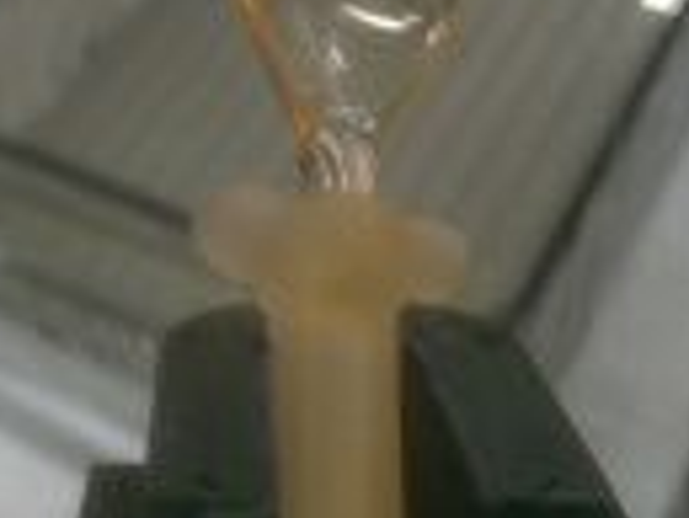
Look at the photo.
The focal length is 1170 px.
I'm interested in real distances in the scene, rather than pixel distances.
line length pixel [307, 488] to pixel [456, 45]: 23.6 centimetres
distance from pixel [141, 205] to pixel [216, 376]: 10.1 centimetres
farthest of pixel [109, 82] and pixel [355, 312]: pixel [109, 82]
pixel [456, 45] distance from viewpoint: 31.1 centimetres
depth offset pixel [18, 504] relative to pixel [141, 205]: 5.1 centimetres
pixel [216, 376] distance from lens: 9.1 centimetres
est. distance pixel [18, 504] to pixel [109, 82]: 12.1 centimetres
